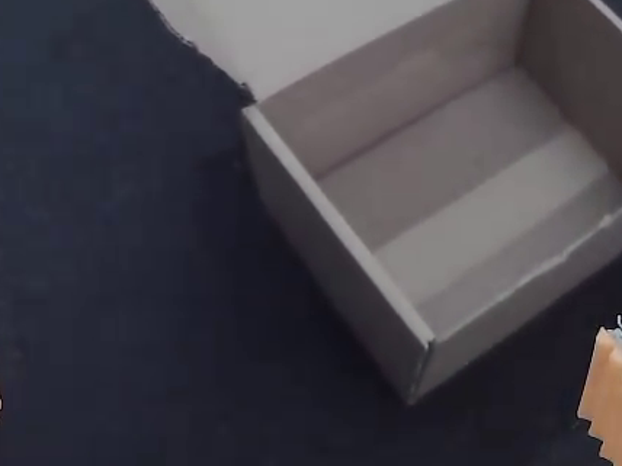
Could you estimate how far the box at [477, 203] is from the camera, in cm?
About 40.4 cm.
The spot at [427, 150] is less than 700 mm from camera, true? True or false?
True
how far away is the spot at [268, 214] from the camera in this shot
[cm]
That's 40.7 cm.
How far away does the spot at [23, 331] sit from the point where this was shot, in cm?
Close to 38.3 cm.
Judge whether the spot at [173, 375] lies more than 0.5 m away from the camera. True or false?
False
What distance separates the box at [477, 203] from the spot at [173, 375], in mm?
That's roughly 174 mm.
